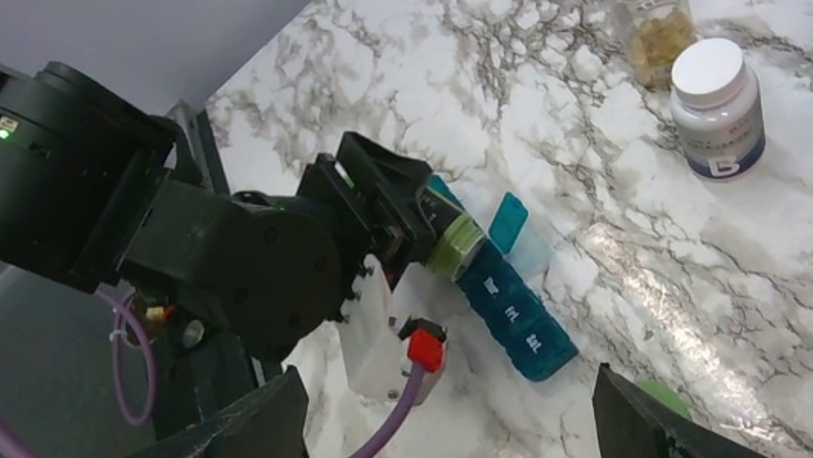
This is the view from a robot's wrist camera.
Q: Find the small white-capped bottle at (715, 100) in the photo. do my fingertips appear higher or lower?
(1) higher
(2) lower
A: (2)
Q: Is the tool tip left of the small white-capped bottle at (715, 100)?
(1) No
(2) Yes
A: (2)
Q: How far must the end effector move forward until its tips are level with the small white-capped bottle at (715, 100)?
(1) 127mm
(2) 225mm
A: (2)
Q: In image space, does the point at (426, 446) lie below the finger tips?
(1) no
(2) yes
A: (2)
